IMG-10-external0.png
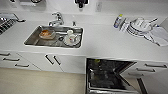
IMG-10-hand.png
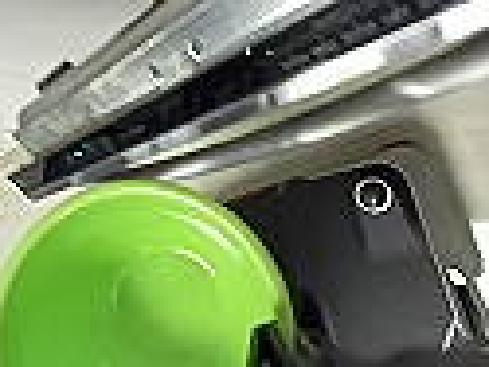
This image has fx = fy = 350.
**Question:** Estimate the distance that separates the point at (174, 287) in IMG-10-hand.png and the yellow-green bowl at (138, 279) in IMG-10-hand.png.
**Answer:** 0.022 m

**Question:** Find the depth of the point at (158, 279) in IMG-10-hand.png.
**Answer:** 0.209 m

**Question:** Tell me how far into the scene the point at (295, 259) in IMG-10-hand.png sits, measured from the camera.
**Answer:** 0.625 m

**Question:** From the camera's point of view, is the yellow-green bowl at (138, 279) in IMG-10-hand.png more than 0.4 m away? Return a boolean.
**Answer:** false

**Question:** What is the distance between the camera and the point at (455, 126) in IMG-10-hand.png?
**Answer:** 0.732 m

